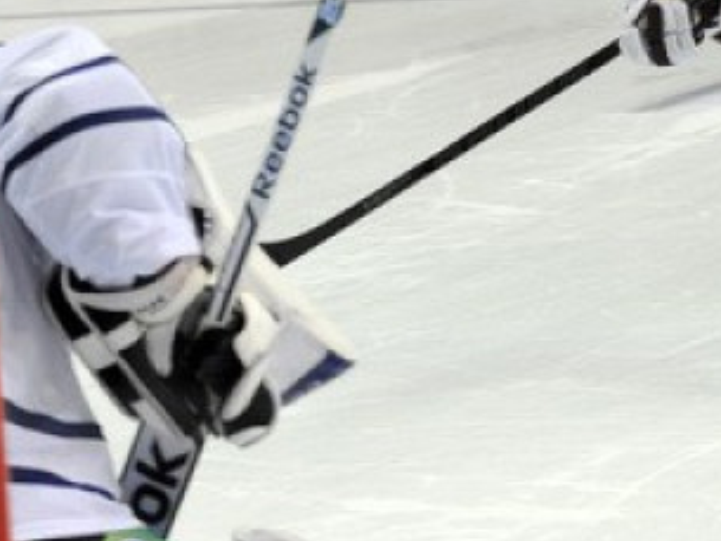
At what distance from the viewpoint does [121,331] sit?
15.4ft

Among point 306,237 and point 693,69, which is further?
point 693,69

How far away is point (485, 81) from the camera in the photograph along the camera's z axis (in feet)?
52.2

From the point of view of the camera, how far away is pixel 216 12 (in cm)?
1990

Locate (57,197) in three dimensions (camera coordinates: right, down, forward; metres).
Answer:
(-0.22, -0.05, 4.56)

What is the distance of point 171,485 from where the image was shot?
17.7ft

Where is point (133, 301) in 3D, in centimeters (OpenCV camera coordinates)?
(-17, 2, 459)

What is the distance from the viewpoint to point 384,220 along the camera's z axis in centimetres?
1211

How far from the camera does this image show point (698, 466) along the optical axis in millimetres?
8189

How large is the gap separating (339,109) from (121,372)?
1018 centimetres

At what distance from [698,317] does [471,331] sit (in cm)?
37

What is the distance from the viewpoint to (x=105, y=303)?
4.63 meters

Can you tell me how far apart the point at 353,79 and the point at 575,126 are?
2094 millimetres

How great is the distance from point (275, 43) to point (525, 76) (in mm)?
2133

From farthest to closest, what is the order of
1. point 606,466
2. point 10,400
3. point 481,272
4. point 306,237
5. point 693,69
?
point 693,69
point 481,272
point 606,466
point 306,237
point 10,400

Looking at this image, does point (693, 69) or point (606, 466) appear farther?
point (693, 69)

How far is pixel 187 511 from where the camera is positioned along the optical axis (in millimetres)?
8076

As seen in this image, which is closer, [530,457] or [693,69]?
[530,457]

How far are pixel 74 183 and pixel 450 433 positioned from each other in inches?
167

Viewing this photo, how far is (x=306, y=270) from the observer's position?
1122 cm

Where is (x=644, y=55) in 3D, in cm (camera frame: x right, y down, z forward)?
(41, -31, 888)

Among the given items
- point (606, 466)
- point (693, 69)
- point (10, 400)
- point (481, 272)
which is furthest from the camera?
point (693, 69)

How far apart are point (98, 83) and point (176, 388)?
288mm
